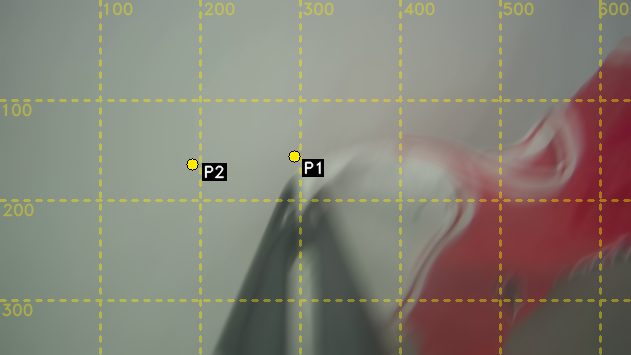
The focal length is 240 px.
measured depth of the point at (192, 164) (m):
0.263
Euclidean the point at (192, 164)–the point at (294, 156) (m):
0.113
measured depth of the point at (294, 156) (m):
0.286
